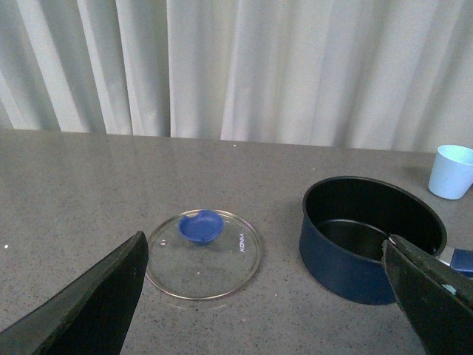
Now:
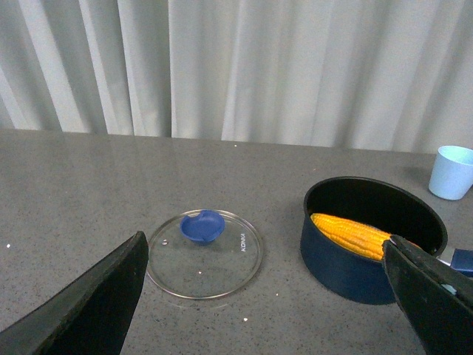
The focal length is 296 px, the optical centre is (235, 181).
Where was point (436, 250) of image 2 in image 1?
[435, 250]
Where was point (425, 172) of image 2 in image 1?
[424, 172]
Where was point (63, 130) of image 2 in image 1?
[62, 130]
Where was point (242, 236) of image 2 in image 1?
[240, 236]
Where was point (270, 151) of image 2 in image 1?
[270, 150]
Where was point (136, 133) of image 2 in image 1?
[135, 133]
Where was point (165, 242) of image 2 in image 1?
[163, 242]
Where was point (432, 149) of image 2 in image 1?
[432, 148]
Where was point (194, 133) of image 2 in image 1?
[193, 133]
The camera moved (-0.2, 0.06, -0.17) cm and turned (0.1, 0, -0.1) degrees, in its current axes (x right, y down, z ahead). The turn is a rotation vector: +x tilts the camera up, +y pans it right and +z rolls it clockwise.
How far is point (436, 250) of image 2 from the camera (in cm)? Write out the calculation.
Same point in image 1: (435, 250)
Lens distortion: small
With the camera's turn undone = (435, 250) rotated by (-0.1, 0, 0.1) degrees = (435, 251)
Shift in x = 435 - 436 = -1 px, too small to triangulate
Estimated depth ~ 32.7 cm
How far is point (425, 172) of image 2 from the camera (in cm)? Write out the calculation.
Same point in image 1: (424, 172)
Lens distortion: small
With the camera's turn undone = (424, 172) rotated by (-0.1, 0, 0.1) degrees = (424, 173)
Shift in x = 424 - 425 = -1 px, too small to triangulate
Estimated depth ~ 62.5 cm
